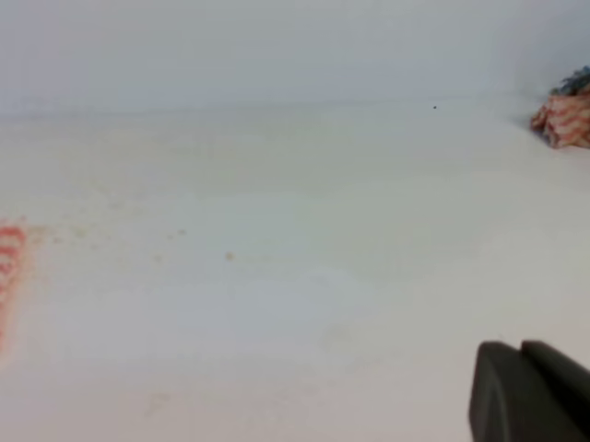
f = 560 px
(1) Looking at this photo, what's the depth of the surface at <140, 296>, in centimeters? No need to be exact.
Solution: 37cm
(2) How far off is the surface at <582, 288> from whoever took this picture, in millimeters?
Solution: 388mm
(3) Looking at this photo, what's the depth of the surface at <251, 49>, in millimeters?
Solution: 561mm
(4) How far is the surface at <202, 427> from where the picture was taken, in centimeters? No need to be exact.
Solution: 29cm
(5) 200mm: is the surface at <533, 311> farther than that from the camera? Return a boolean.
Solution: true
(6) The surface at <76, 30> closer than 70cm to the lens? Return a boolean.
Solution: true
